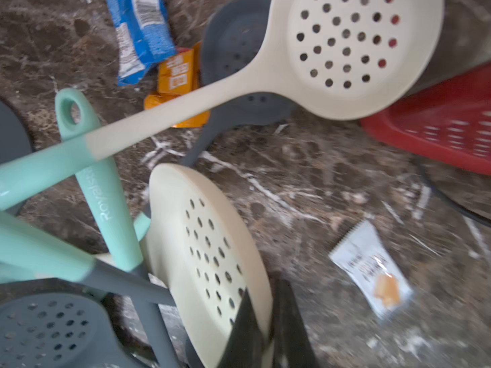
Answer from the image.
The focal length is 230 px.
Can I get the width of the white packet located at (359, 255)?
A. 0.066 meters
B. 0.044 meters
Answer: B
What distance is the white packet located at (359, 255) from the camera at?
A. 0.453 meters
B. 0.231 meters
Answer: B
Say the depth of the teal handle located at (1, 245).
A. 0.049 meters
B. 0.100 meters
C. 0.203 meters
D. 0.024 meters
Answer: B
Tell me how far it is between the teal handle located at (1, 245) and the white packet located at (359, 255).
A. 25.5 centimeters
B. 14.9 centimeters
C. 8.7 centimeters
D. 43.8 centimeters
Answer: A
